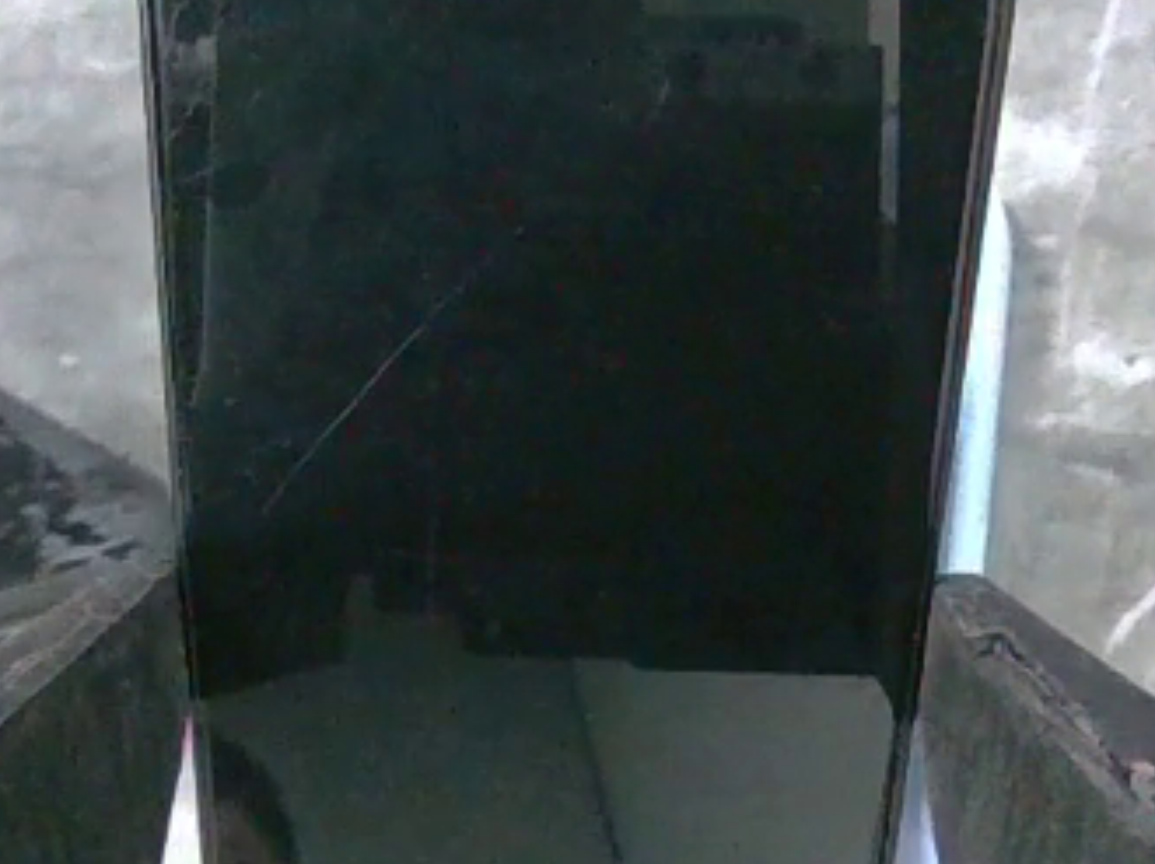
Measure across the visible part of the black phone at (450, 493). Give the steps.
Actual span ≈ 7.0 cm
Endpoints: (177, 478), (938, 522)
Span in pixels = √((938 − 177)² + (522 − 478)²) = 762 px
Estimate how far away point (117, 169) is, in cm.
24.6
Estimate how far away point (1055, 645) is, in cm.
11.9
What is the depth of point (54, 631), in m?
0.123
